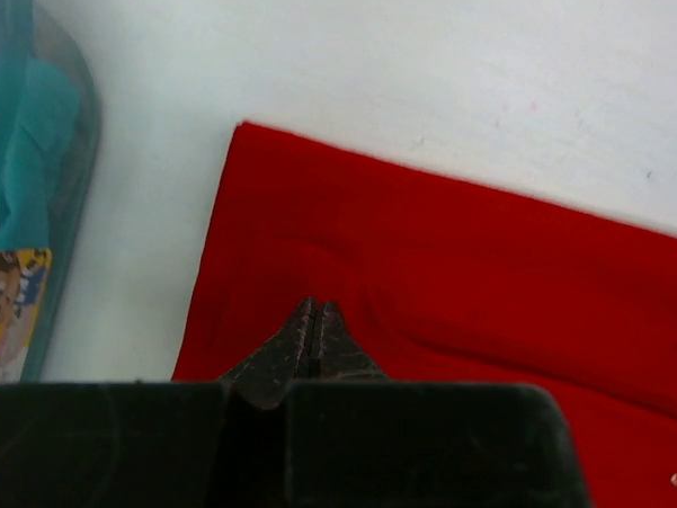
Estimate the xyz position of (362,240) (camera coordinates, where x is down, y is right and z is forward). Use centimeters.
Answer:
(-0.6, 1.0, 18.6)

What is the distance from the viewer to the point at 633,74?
0.175m

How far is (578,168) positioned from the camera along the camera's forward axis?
17.8 cm

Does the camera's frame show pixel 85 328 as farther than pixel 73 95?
Yes

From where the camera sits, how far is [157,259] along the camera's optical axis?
7.63 inches

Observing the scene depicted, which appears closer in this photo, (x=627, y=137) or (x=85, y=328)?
(x=627, y=137)

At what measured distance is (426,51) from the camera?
182 mm

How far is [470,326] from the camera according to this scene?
0.182 m

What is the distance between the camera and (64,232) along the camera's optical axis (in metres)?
0.185

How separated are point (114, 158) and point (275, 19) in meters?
0.092

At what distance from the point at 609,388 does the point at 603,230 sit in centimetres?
6.4

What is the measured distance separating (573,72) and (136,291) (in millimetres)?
205

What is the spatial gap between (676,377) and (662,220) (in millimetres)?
64

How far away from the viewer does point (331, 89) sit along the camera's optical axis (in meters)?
0.185

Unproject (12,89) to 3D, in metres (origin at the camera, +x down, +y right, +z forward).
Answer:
(-0.057, -0.112, 0.151)

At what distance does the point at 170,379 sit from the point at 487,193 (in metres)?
0.158

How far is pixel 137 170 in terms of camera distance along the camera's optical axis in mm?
194

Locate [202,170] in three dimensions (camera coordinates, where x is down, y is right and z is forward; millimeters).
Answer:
(-36, -59, 191)

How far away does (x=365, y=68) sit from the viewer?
184 mm
